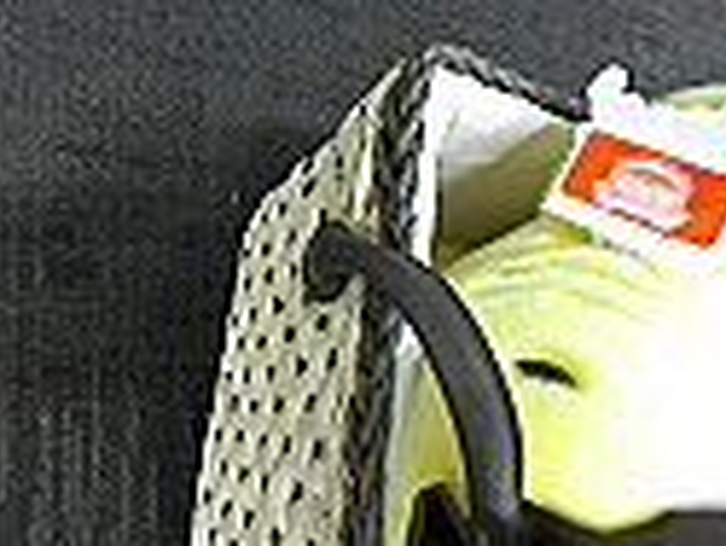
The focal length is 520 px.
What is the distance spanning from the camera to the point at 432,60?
0.180m

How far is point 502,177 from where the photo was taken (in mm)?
234

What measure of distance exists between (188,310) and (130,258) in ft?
0.136

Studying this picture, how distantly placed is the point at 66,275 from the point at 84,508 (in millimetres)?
117

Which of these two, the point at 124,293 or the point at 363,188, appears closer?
the point at 363,188

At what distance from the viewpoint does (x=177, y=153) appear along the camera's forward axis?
0.988 ft

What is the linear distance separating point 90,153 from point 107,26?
0.244 feet

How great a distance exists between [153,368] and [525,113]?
22.3 centimetres

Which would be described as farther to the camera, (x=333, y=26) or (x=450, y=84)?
(x=333, y=26)

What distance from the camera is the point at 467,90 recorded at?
0.633 ft

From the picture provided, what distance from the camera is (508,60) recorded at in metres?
0.455

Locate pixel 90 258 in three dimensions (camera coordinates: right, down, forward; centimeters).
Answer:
(-14.2, -0.8, 27.2)

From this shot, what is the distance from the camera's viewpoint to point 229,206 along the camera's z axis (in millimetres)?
312

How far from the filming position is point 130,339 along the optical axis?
0.276 meters

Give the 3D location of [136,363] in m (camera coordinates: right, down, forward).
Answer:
(-0.121, 0.048, 0.276)

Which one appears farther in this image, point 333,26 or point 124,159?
point 333,26

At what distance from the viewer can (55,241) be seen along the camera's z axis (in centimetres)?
26.5
